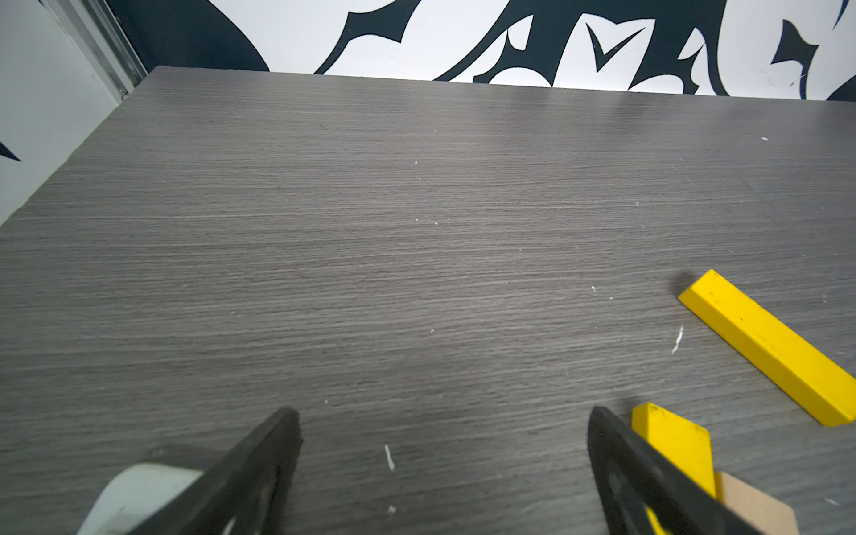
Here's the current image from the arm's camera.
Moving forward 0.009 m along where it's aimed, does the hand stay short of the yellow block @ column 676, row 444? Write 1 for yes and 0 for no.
1

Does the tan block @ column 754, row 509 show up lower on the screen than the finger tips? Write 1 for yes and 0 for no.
1

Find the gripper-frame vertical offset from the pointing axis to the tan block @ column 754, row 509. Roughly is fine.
0.06 m down

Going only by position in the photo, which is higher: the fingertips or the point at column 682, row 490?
the fingertips

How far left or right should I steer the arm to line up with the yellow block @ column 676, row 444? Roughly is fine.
0.11 m right

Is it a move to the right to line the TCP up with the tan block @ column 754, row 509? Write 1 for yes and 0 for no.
1

